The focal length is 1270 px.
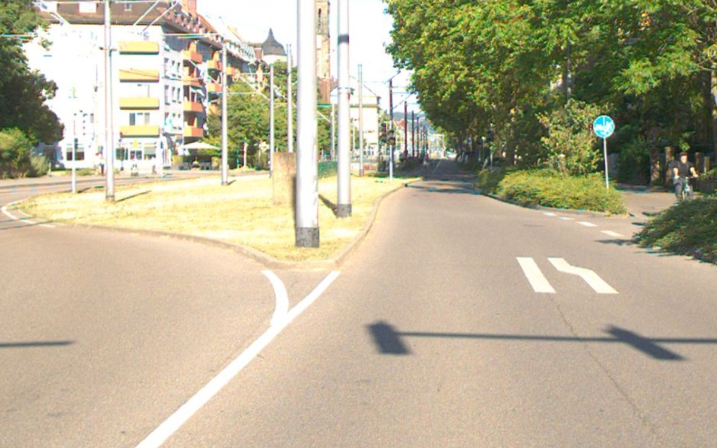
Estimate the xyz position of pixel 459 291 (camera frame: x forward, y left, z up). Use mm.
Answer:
(14943, -1181, -754)

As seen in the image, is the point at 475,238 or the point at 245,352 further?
the point at 475,238

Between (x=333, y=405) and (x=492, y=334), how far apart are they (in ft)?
11.9

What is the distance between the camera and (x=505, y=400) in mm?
8535

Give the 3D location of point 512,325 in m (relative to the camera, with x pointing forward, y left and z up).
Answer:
(12.08, -1.46, -0.92)

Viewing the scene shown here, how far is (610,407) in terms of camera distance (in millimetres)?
8223

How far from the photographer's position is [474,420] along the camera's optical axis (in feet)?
25.4

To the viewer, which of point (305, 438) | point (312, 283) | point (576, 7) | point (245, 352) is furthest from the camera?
point (576, 7)

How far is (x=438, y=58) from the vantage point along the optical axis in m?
71.2

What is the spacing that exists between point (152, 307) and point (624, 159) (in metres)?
55.6

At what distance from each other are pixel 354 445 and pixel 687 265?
489 inches

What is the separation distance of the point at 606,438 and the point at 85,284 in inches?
410

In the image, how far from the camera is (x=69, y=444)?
732 centimetres

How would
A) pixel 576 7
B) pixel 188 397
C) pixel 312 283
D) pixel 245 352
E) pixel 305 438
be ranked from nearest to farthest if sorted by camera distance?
pixel 305 438 → pixel 188 397 → pixel 245 352 → pixel 312 283 → pixel 576 7

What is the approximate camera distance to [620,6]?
37.5 m

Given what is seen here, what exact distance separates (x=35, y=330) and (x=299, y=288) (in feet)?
12.0

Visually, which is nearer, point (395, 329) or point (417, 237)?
point (395, 329)

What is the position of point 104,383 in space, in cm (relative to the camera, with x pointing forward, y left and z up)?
(918, 175, -105)

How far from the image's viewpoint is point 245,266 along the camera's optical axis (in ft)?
60.1

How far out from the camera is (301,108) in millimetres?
20177

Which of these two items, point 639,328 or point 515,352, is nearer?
point 515,352

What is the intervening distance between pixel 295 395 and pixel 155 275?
30.1 feet

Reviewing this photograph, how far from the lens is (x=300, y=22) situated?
20181 millimetres
